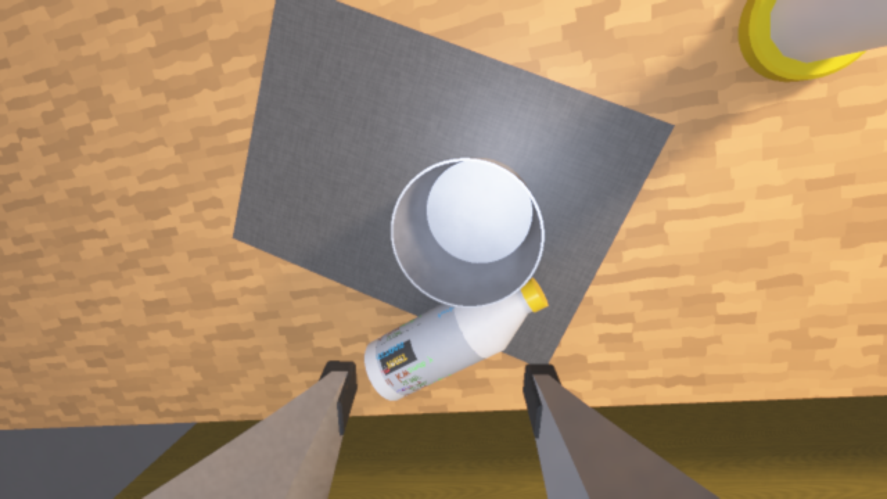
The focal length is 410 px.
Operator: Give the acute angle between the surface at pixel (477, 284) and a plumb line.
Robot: around 4 degrees
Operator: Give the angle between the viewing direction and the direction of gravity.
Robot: around 20 degrees
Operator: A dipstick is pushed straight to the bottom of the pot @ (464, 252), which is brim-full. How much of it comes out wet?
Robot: around 9 centimeters
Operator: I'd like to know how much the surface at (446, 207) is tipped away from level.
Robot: around 0 degrees
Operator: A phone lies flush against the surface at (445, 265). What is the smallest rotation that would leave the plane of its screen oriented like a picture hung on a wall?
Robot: around 4 degrees
